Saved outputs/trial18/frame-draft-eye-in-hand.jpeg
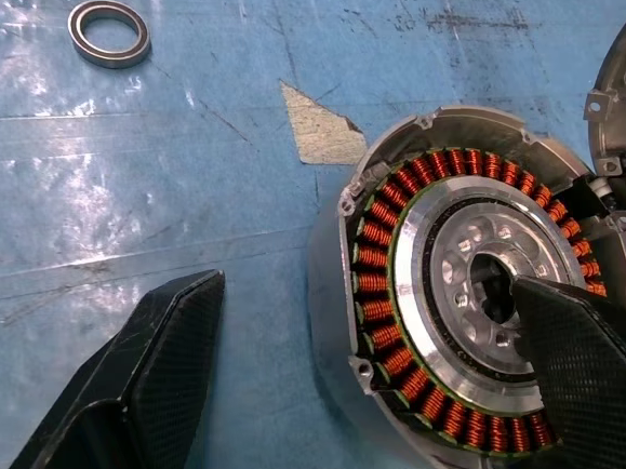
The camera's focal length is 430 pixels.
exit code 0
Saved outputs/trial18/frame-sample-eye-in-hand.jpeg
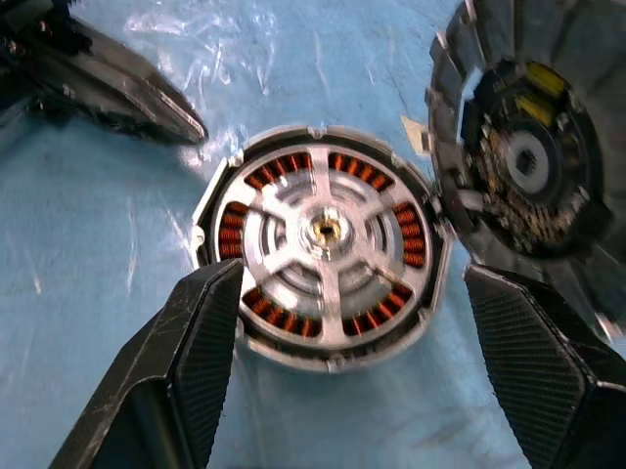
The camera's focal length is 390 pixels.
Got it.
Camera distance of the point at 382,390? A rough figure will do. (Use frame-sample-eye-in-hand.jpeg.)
The point at 382,390 is at a depth of 0.15 m.
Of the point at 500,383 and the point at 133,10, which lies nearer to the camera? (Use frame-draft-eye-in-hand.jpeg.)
Looking at the point at 500,383 and the point at 133,10, the camera sits closer to the point at 500,383.
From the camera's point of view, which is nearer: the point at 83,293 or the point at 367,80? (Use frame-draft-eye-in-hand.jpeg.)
Of the point at 83,293 and the point at 367,80, the camera is closer to the point at 83,293.
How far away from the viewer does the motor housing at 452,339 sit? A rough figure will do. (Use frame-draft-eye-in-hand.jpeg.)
The motor housing at 452,339 lies at roughly 0.10 m from the camera.
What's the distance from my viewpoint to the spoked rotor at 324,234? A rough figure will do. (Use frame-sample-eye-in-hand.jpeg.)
Measured from the camera, the spoked rotor at 324,234 is 0.13 m away.
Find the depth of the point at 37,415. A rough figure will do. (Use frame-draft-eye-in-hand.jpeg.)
The distance between the camera and the point at 37,415 comes out to 0.09 m.
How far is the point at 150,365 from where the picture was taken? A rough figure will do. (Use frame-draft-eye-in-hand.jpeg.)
The distance between the lens and the point at 150,365 is 0.06 m.
